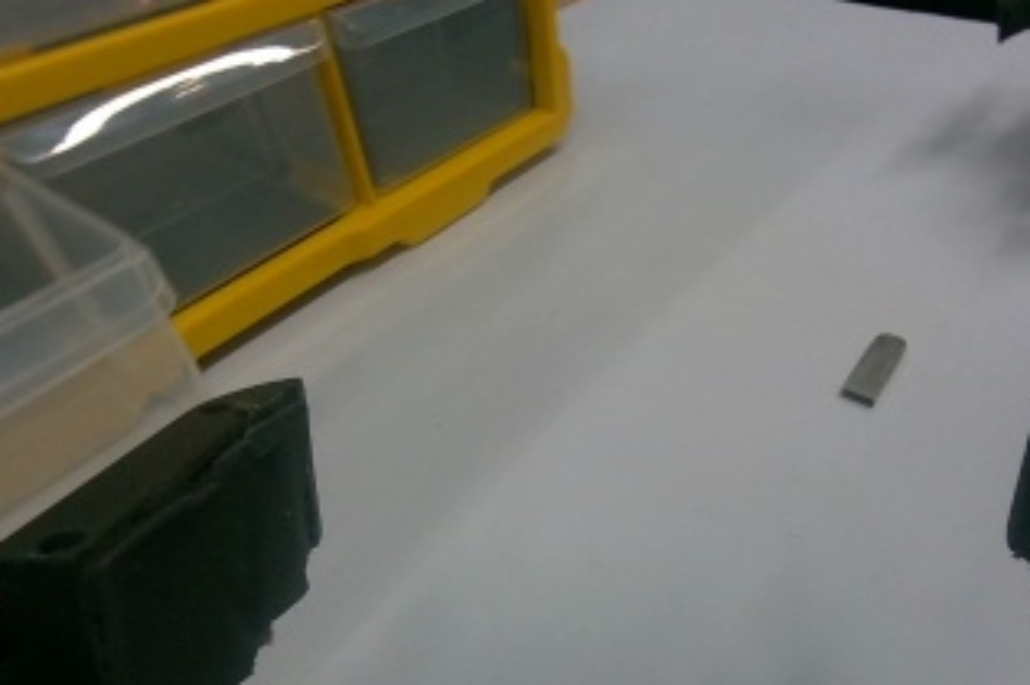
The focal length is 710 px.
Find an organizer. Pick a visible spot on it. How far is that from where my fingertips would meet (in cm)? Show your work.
Where the fingertips would meet: pixel (657, 429), depth ≈ 11.4 cm
Organizer: pixel (197, 154), depth ≈ 25.1 cm
Ahead = object depth - fingertip depth = 25.1 - 11.4 = 13.7 cm
Right of the fingertips ≈ -15.2 cm
Down from the fingertips ≈ -8.9 cm
Distance = sqrt(ahead^2 + right^2 + down^2) = sqrt(13.7^2 + (-15.2)^2 + (-8.9)^2) = 22.3 cm
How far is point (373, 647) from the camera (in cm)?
19.8
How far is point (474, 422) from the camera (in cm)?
25.8
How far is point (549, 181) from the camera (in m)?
0.381
